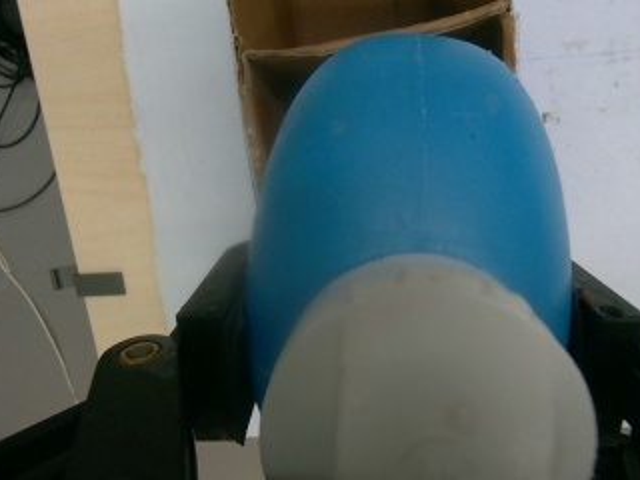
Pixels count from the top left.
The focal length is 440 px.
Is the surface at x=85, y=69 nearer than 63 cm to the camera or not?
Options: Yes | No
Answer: Yes
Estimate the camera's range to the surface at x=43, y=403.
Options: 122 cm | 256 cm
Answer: 122 cm
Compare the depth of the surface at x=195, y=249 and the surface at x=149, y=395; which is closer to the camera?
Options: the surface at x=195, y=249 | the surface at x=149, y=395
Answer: the surface at x=149, y=395
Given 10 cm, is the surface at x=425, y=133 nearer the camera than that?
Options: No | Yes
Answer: Yes
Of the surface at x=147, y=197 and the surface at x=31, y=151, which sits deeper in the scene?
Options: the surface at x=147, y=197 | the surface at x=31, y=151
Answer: the surface at x=31, y=151
